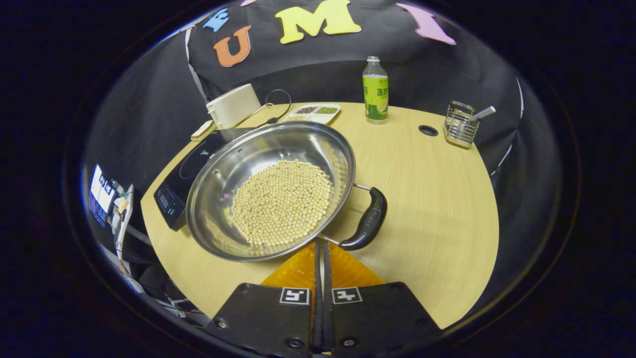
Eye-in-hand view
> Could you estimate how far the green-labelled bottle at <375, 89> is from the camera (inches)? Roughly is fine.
12
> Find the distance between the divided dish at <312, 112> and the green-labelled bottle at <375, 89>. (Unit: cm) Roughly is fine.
22
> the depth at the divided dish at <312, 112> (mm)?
458
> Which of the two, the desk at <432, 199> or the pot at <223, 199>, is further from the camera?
pot
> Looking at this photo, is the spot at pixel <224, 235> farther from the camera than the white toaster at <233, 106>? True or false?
false
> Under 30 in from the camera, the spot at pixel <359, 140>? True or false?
true
